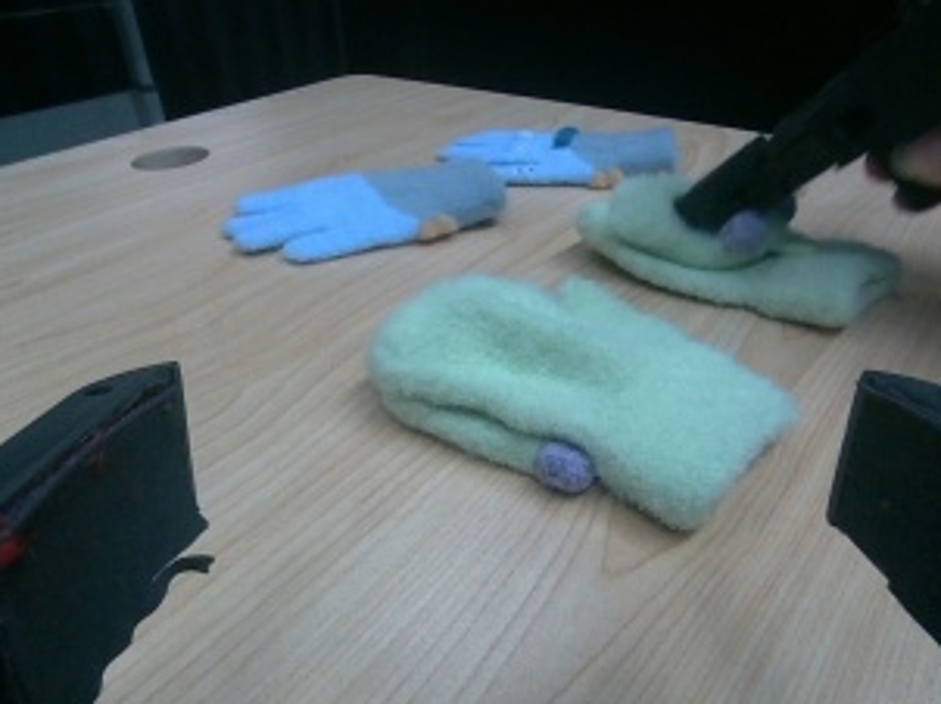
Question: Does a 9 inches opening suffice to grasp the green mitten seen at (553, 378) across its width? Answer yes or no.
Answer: yes

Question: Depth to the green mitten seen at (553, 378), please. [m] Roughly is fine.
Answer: 0.19 meters

